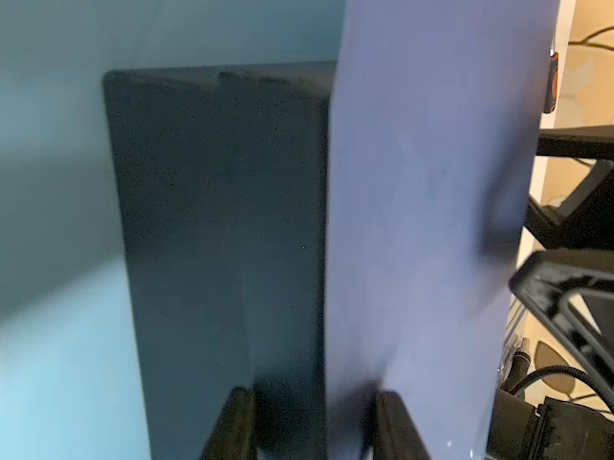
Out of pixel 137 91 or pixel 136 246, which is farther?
pixel 136 246

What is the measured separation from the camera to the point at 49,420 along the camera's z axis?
0.118m

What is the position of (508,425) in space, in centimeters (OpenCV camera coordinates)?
(20.4, 18.1, 43.4)

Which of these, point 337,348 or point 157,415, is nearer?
point 337,348

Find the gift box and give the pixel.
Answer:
(226,226)

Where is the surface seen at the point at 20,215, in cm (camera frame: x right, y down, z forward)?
(-6.6, -0.4, 9.8)

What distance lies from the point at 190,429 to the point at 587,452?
408mm

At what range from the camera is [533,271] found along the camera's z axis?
0.119 metres

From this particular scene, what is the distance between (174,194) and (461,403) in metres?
0.115

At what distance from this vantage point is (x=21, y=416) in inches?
4.41

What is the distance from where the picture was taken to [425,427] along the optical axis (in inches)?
4.81

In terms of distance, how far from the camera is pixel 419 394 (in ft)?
0.371

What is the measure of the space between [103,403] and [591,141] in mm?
204

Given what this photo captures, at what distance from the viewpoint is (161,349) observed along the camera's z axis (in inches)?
4.79

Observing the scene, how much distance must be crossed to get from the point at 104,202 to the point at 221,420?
61 millimetres

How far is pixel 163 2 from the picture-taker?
106mm

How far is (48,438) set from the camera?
0.392 feet

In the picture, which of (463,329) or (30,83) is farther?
(463,329)
